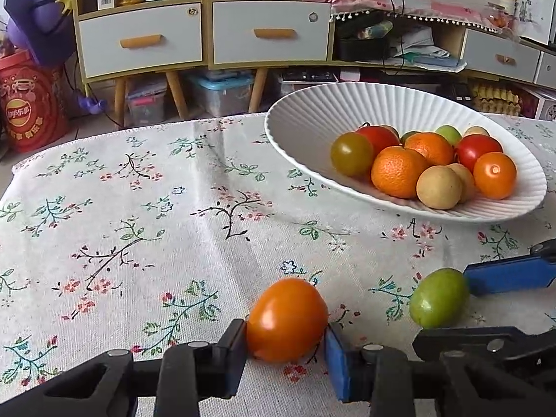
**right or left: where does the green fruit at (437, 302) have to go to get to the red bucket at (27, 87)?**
left

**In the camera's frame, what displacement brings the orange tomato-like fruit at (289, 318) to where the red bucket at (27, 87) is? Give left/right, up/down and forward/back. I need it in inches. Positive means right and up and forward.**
[-31.4, 20.3, 28.5]

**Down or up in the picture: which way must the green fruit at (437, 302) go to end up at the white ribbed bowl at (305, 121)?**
up

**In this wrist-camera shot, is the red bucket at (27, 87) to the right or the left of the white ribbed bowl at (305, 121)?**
left

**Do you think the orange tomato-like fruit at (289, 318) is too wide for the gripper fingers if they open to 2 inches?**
no

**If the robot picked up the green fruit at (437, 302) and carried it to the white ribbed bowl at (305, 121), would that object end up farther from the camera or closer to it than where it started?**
farther

